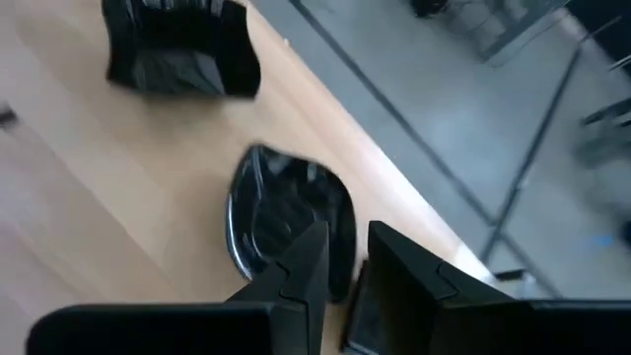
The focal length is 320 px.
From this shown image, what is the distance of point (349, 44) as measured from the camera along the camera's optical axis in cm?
190.5

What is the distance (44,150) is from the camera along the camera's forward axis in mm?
298

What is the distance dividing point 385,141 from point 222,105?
156.1 cm

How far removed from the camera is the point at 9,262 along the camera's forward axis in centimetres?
25.9

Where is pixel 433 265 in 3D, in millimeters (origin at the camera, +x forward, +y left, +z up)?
(71, -25, -20)

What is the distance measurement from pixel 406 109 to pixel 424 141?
0.217 m

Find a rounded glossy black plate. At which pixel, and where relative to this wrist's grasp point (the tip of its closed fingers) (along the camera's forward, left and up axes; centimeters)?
(287,219), offset (8.5, 3.1, -0.7)

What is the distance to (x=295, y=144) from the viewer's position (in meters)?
0.251

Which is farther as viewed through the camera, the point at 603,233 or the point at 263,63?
the point at 603,233

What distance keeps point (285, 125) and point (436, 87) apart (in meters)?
2.097

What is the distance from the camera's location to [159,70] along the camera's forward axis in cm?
18.7

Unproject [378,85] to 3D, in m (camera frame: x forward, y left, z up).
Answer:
(1.873, -0.338, 0.542)

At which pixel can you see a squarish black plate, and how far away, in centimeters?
[182,49], 20.1 centimeters

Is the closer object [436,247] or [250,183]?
[250,183]

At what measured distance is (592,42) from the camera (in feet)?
10.738

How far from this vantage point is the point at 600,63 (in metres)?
3.342

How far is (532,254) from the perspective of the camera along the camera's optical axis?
190.4 centimetres

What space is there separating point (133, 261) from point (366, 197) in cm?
22.5

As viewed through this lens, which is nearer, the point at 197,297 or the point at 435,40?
the point at 197,297
